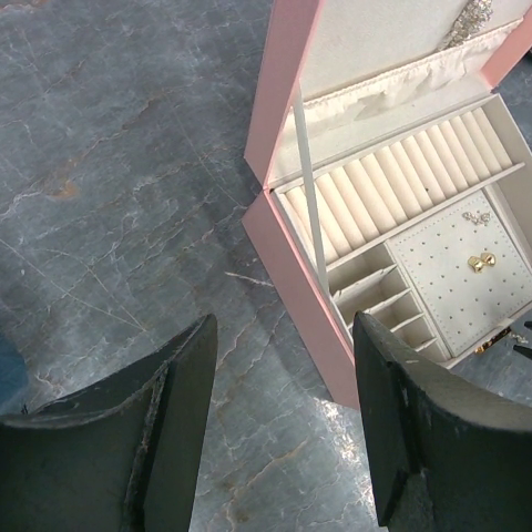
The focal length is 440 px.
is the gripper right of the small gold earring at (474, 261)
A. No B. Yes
A

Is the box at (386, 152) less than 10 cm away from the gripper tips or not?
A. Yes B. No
B

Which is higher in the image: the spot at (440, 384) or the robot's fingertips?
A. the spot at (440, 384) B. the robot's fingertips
B

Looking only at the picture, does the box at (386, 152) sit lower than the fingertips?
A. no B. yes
A

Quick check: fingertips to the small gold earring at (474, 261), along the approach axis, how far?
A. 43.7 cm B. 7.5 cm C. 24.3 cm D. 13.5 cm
D

